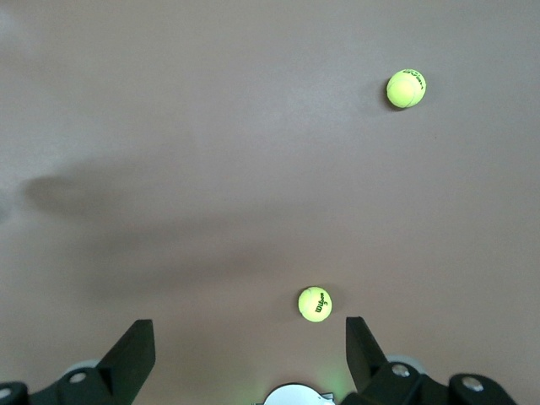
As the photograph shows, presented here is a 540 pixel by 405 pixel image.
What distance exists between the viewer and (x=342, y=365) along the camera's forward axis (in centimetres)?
72.5

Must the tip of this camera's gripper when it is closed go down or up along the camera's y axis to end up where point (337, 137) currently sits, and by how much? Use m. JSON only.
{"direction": "up", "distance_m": 0.191}

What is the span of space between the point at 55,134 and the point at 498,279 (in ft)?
3.155

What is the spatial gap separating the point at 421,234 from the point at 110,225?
646 millimetres

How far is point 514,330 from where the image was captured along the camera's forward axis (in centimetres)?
70.0

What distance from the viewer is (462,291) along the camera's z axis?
68.8 centimetres

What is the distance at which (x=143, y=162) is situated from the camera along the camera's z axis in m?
0.657

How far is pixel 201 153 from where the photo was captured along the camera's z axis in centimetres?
65.2

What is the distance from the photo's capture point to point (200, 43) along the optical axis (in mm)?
616

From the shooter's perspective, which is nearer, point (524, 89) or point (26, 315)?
point (524, 89)

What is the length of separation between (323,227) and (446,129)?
1.007ft

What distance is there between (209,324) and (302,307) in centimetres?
21.4

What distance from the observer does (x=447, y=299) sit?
692mm

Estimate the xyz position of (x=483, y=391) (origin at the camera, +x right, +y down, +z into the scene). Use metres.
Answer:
(0.060, 0.053, 0.092)

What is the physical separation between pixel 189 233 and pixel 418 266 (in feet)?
1.591

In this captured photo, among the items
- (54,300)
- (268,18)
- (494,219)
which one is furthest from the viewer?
(54,300)

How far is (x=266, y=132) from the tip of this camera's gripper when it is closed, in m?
0.518

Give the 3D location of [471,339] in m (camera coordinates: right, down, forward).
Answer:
(0.435, 0.297, 0.707)

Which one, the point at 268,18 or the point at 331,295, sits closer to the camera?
the point at 268,18

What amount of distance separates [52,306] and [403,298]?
76.7 centimetres

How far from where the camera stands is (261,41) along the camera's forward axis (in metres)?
0.613

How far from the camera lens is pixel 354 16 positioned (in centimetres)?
60.2

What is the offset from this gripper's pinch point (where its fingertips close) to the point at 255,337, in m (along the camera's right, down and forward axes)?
(-0.026, 0.234, 0.554)

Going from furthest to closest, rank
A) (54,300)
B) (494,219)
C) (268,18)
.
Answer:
(54,300)
(494,219)
(268,18)

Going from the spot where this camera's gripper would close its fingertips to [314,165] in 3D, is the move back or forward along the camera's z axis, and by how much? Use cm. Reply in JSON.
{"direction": "forward", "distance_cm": 48.7}

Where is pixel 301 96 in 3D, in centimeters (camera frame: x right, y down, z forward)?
(5.7, -20.7, 62.8)

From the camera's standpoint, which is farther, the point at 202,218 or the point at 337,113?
the point at 202,218
